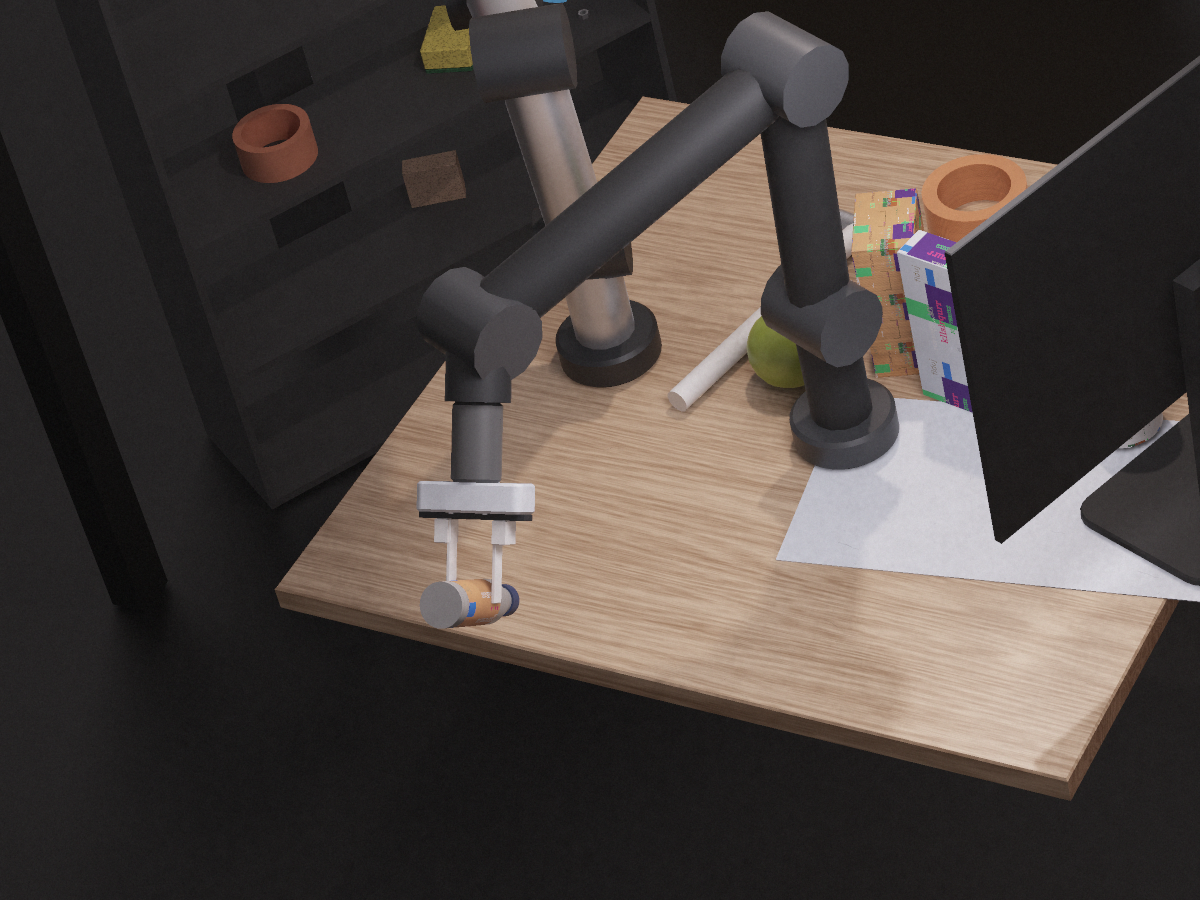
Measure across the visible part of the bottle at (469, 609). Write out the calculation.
True size ≈ 4.0 cm
Edges: (467, 580), (471, 625)
Size in pixels = √((471 − 467)² + (625 − 580)²) = 45 px
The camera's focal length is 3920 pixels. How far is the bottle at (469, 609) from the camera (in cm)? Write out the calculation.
Depth = focal length × true size ÷ size in pixels = 3920 × 4.0 ÷ 45 = 348.4 cm
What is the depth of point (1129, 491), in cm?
367.2
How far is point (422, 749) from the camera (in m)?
4.734
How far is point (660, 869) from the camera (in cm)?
451.6
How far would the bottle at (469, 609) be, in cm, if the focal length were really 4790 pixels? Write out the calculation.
Depth = focal length × true size ÷ size in pixels = 4790 × 4.0 ÷ 45 = 425.8 cm
